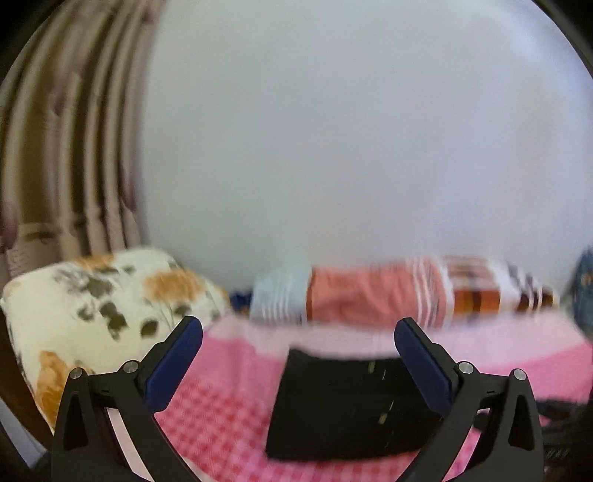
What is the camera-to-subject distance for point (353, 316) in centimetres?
53.8

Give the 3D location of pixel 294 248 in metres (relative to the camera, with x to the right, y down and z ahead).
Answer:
(-0.007, -0.007, 0.677)

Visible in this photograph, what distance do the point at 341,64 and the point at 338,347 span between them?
75.5cm

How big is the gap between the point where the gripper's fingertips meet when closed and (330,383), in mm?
293

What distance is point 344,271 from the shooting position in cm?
64.4

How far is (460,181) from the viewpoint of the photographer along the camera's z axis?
20.38 inches

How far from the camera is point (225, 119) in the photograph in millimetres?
608

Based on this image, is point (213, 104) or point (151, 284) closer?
point (151, 284)

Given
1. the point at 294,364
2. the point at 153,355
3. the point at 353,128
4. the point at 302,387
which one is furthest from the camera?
the point at 353,128

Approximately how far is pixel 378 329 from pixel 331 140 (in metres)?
0.51

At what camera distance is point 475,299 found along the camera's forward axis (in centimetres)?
44.8

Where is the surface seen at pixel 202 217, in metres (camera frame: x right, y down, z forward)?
(-0.317, -0.111, 0.714)

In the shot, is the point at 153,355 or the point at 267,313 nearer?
the point at 153,355

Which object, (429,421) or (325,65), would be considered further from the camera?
(325,65)

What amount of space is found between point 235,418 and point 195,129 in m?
0.79

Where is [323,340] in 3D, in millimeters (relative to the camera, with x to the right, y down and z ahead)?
(59, 201, 491)

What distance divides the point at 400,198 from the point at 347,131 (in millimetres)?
232

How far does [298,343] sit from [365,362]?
0.16 meters

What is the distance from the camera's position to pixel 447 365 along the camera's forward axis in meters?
0.07

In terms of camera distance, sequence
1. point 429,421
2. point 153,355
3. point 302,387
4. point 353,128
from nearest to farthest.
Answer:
point 153,355 → point 429,421 → point 302,387 → point 353,128

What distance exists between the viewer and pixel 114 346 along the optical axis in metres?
0.29

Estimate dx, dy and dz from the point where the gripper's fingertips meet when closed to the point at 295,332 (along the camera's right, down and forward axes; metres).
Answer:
(-0.005, 0.159, 0.392)

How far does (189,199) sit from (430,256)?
78.9 cm

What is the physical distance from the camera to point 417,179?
0.55m

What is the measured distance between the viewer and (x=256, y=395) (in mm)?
324

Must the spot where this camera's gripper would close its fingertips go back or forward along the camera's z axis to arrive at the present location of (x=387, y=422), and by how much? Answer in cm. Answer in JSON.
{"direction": "forward", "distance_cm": 12.2}

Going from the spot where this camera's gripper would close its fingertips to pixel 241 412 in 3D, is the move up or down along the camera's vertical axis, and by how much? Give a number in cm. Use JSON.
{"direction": "down", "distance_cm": 22.2}
